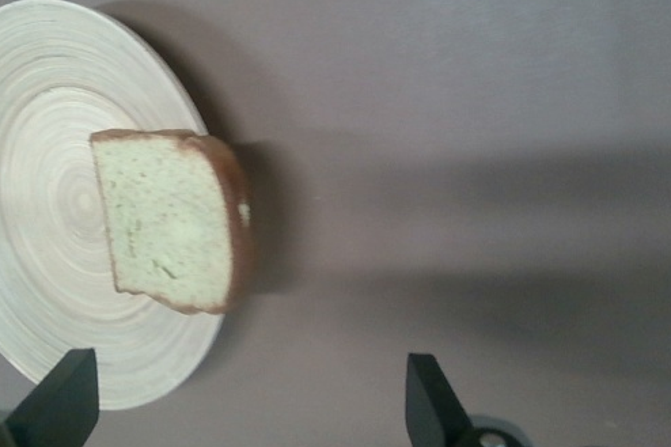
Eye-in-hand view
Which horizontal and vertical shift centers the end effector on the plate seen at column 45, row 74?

16.9 cm to the left and 10.7 cm up to line up with the plate.

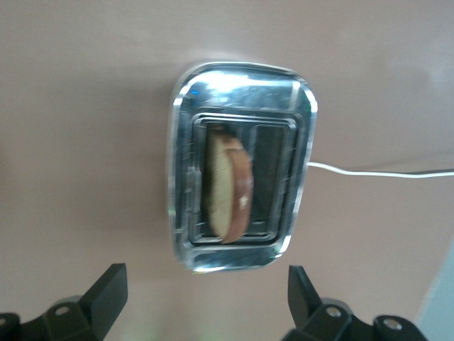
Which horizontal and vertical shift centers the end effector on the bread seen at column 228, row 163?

1.1 cm to the right and 5.6 cm up to line up with the bread.

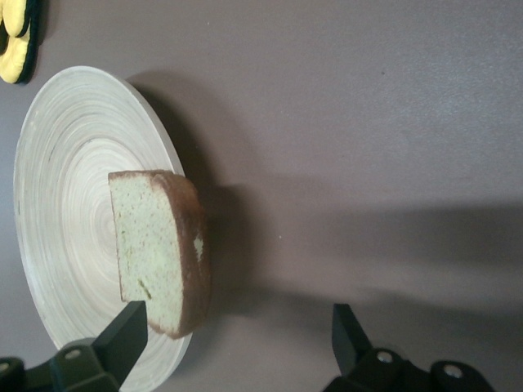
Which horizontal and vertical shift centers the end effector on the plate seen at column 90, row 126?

15.6 cm to the left and 11.1 cm up to line up with the plate.

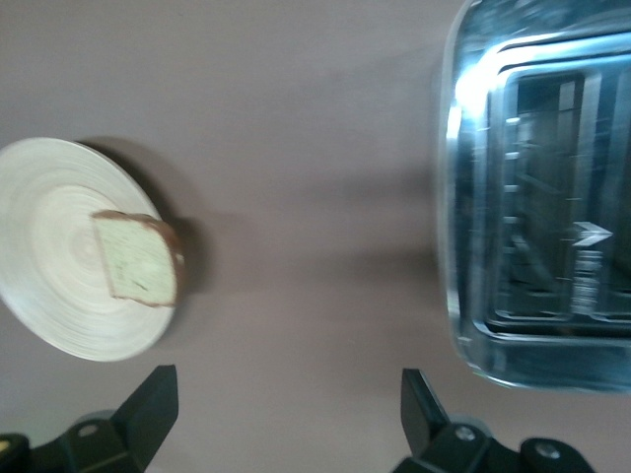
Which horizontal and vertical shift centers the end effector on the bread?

19.1 cm to the left and 1.5 cm up to line up with the bread.

